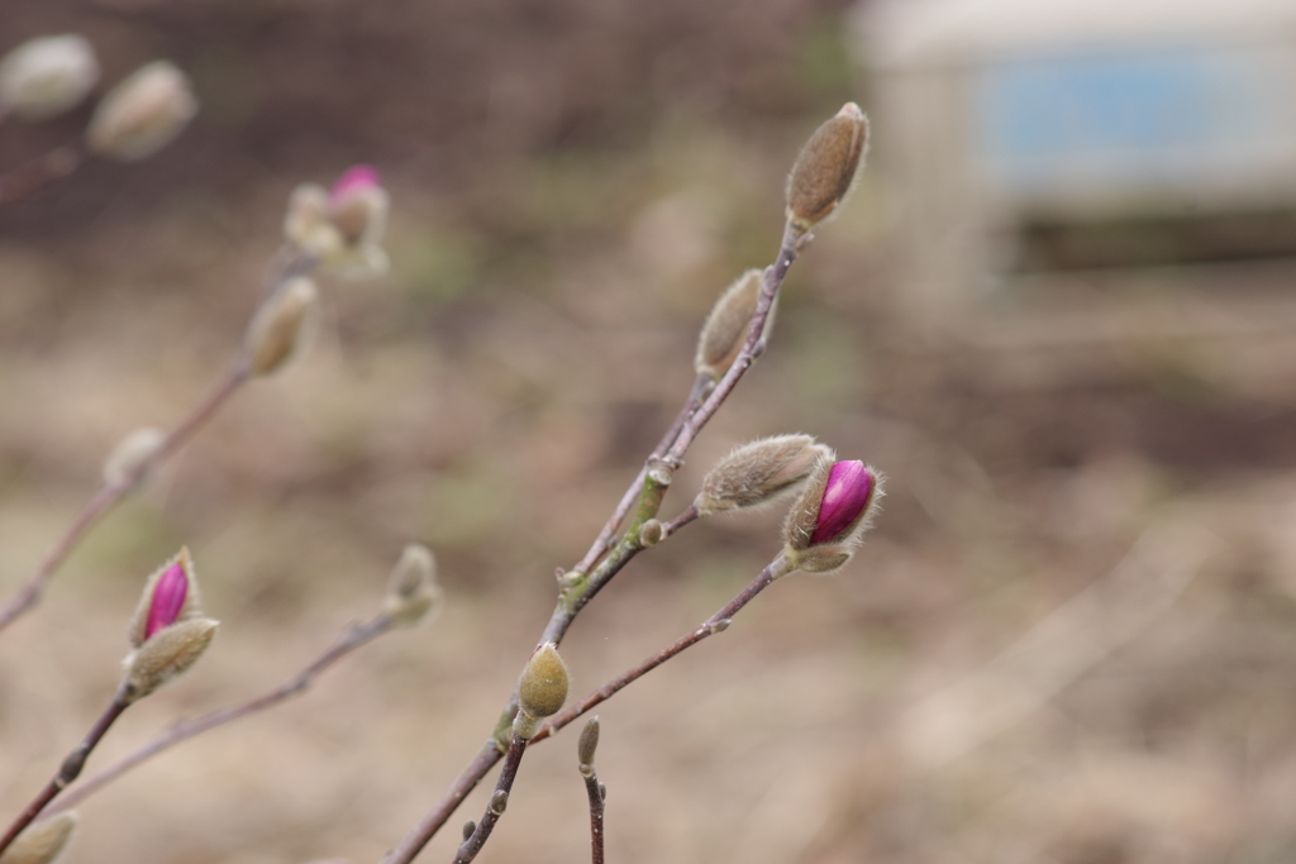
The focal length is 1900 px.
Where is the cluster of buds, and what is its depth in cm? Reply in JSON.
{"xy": [166, 629], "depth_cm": 30.7}
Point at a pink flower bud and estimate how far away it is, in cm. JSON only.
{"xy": [843, 500], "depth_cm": 30.4}
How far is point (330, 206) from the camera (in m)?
0.399
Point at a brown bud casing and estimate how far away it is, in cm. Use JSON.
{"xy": [827, 168], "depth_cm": 31.6}
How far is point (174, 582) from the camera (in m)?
0.319
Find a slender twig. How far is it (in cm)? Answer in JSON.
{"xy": [232, 711], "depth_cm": 35.7}
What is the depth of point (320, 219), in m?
0.402
